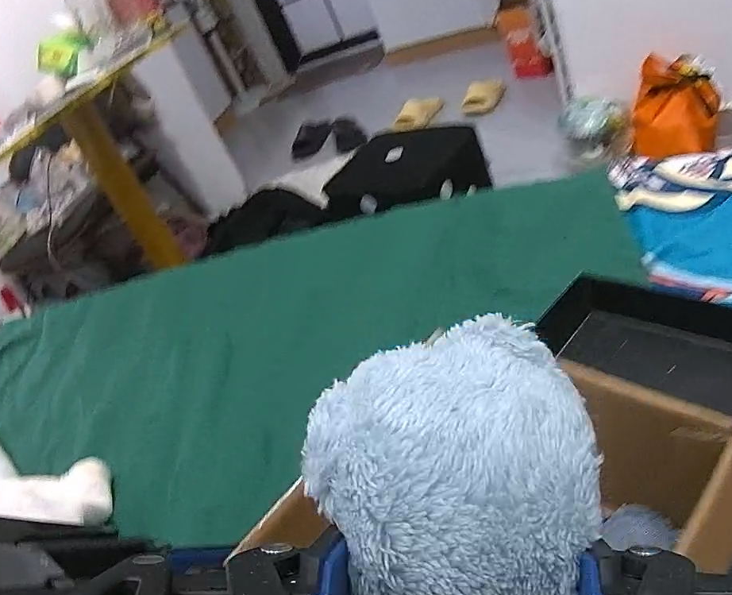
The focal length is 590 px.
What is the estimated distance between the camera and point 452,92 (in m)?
2.066

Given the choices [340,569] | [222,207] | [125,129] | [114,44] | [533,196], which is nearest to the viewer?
[340,569]

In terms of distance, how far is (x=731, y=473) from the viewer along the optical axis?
0.174 m

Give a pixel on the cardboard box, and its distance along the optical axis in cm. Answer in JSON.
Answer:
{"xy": [709, 492], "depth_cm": 16.7}

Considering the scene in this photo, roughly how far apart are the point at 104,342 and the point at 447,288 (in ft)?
1.471

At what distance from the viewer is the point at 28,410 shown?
2.180 ft

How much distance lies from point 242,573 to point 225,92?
3287 mm

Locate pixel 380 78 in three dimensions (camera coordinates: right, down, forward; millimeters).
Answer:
(39, -991, 2547)

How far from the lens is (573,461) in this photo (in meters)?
0.105

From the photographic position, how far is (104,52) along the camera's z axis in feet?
3.084

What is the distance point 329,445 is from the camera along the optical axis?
0.119 meters

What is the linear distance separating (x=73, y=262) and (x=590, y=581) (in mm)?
1570

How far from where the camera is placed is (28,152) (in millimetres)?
1519

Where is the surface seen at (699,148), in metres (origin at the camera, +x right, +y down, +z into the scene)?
(0.705, -0.347, 1.112)

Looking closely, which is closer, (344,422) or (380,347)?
(344,422)

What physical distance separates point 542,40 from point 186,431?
1819 mm

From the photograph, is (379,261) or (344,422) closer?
(344,422)

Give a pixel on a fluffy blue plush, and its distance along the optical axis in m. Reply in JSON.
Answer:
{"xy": [455, 492], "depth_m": 0.104}

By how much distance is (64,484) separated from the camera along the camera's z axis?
17.43 inches
